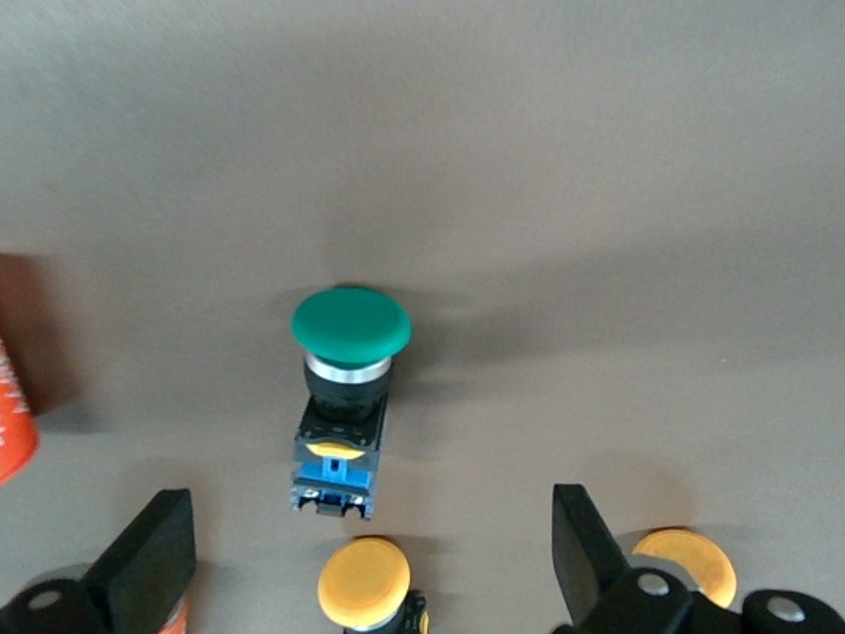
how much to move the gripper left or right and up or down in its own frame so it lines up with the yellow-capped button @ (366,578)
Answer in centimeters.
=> It's 1.0 centimeters left and 7.4 centimeters down.
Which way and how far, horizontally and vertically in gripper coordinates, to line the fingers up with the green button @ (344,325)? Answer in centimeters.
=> Go 1.2 centimeters left and 4.2 centimeters up.
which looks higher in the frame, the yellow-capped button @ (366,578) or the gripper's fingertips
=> The gripper's fingertips are higher in the frame.
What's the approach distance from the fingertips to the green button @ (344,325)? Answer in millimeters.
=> Something like 34 millimeters.
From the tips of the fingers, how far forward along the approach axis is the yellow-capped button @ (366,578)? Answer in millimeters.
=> 83 millimeters in the pointing direction.
